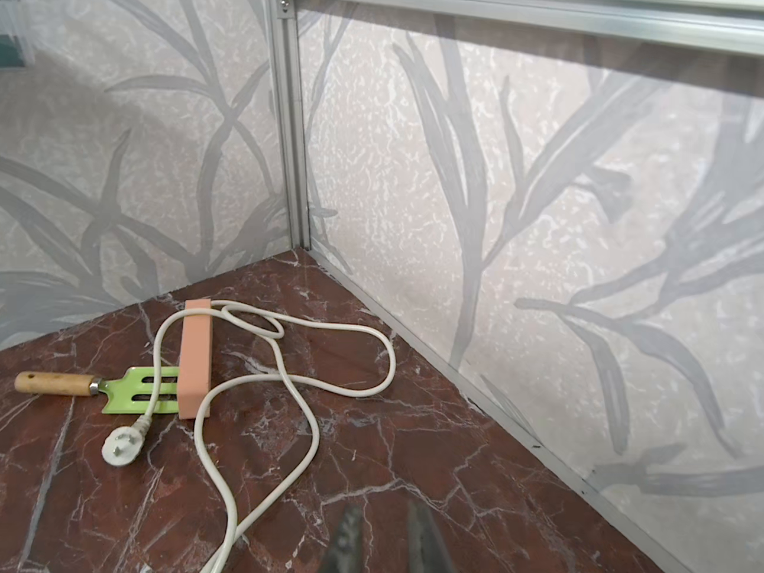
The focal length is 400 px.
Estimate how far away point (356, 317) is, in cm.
60.5
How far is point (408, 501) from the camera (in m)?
0.394
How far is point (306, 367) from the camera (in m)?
0.523
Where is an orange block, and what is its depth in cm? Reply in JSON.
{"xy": [200, 323], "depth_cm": 50.0}
